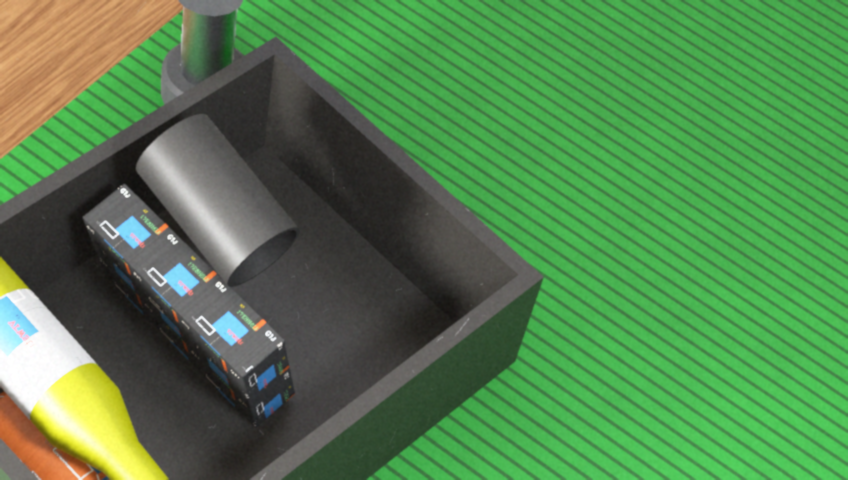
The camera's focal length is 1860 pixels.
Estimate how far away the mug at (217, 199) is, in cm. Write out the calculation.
Physical span ≈ 12.7 cm
Endpoints: (164, 133), (270, 265)
Span in pixels = √((270 − 164)² + (265 − 133)²) = 169 px
Depth = focal length × physical span ÷ span in pixels = 1860 × 12.7 ÷ 169 = 139.8 cm
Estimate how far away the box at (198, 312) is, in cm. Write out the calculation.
Physical span ≈ 20.4 cm
Endpoints: (95, 207), (286, 400)
Span in pixels = √((286 − 95)² + (400 − 207)²) = 272 px
Depth = focal length × physical span ÷ span in pixels = 1860 × 20.4 ÷ 272 = 139.5 cm
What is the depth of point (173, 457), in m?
1.389
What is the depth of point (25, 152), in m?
1.537
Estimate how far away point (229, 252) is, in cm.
132.8
